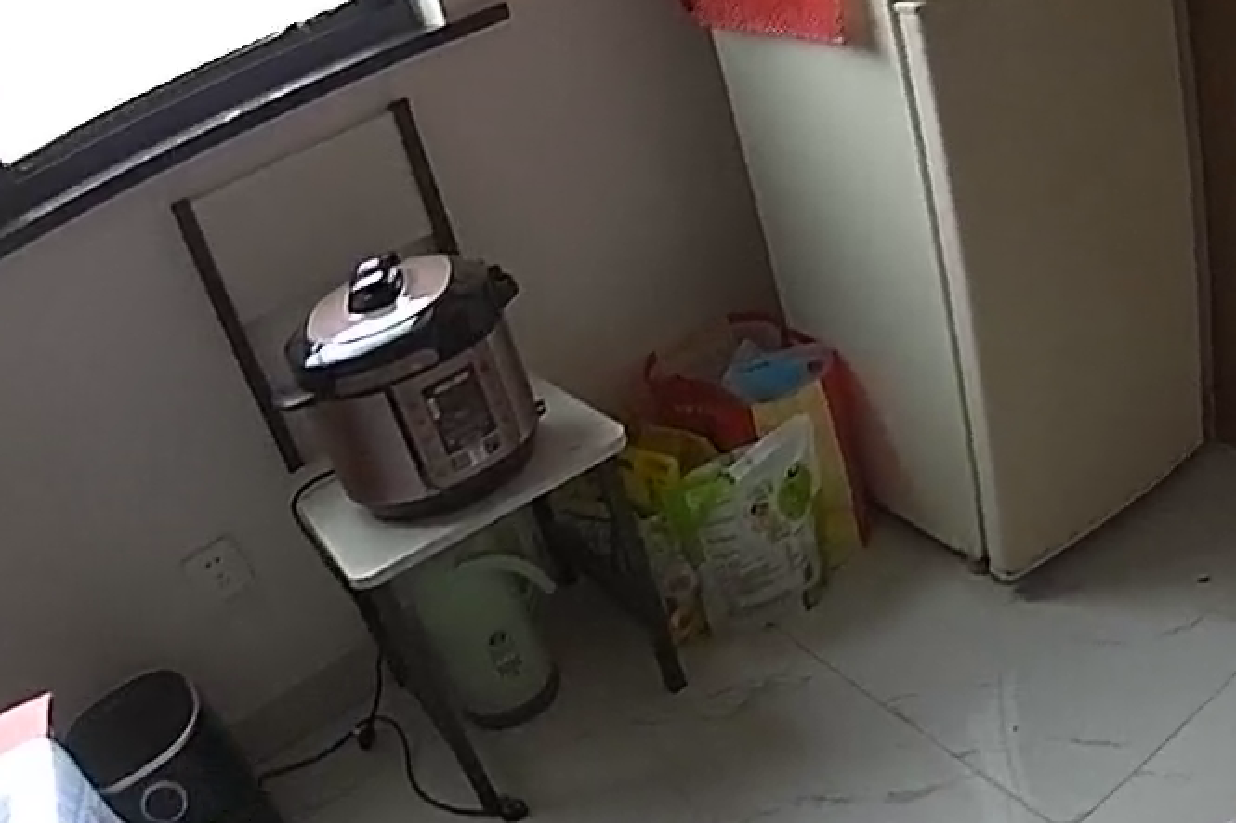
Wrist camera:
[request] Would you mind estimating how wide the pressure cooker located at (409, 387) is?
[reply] Roughly 28 cm.
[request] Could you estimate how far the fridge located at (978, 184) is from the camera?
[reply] Roughly 131 cm.
